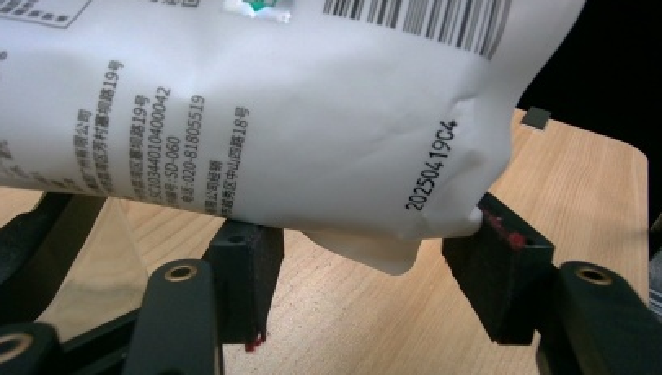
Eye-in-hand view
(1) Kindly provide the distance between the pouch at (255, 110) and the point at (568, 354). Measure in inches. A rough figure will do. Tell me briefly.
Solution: roughly 3 inches
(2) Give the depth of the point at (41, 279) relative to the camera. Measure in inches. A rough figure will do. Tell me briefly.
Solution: Close to 3 inches.
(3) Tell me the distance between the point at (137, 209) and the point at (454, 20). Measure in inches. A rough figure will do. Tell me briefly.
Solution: Around 11 inches.
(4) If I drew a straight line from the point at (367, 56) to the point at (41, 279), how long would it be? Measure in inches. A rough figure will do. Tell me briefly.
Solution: Around 3 inches, point to point.
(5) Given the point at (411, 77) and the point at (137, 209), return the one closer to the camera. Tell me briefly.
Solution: Should be the point at (411, 77).
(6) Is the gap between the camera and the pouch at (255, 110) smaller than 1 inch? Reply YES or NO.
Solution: NO
